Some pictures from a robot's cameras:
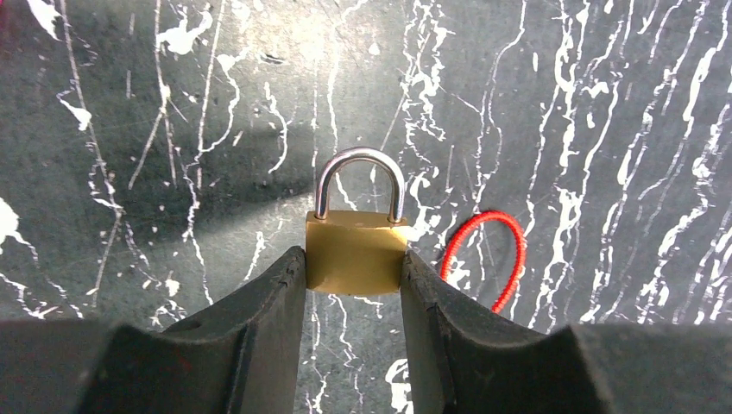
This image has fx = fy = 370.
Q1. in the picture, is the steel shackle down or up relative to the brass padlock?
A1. up

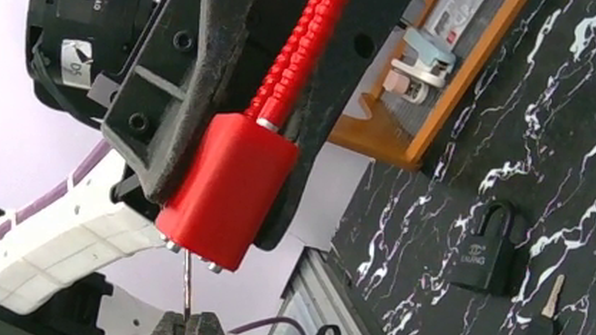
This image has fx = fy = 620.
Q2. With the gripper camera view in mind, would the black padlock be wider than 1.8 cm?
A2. yes

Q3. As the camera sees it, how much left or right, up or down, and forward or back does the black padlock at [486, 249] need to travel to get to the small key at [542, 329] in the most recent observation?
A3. right by 2.0 cm / down by 6.4 cm / back by 5.8 cm

